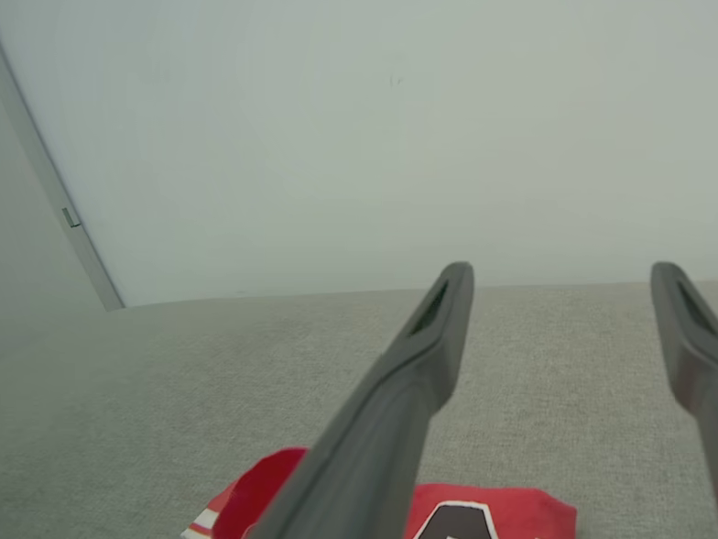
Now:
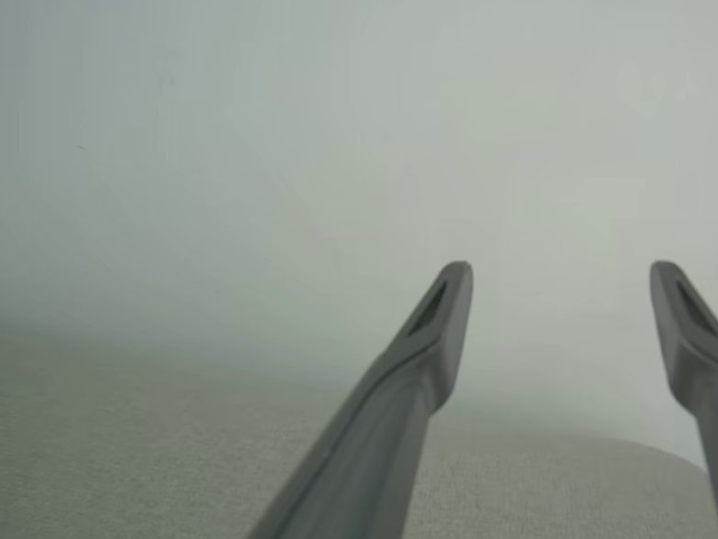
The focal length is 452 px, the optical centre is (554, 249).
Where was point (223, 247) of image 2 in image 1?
[467, 215]
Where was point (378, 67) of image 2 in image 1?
[553, 29]
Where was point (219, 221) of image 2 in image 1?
[461, 194]
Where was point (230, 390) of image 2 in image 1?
[523, 291]
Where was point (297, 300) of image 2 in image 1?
[528, 243]
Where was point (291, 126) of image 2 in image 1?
[498, 100]
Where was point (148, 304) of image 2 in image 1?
[422, 275]
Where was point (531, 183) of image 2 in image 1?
[699, 84]
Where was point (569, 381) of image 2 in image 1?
out of view
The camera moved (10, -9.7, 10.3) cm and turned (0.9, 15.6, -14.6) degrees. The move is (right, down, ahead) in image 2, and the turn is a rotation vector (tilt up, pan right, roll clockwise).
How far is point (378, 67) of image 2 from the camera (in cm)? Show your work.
Match in image 1: (553, 29)
Lens distortion: small
With the camera's turn undone = (553, 29) rotated by (-0.9, -15.6, 14.6) degrees = (485, 24)
Shift in x = 485 - 378 = 107 px
Pixels from centre = 485 - 554 = -69 px
Depth = (focal length * move right - pixels from centre * move ahead) / shift = (452 * 10 - (-69) * 10.3) / 107 = (4520 - (-710.7)) / 107 = 5230.7 / 107 = 48.9 cm
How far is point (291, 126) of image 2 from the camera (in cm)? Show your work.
Match in image 1: (498, 100)
Lens distortion: small
With the camera's turn undone = (498, 100) rotated by (-0.9, -15.6, 14.6) degrees = (410, 73)
Shift in x = 410 - 291 = 119 px
Pixels from centre = 410 - 554 = -144 px
Depth = (focal length * move right - pixels from centre * move ahead) / shift = (452 * 10 - (-144) * 10.3) / 119 = (4520 - (-1483.2)) / 119 = 6003.2 / 119 = 50.4 cm
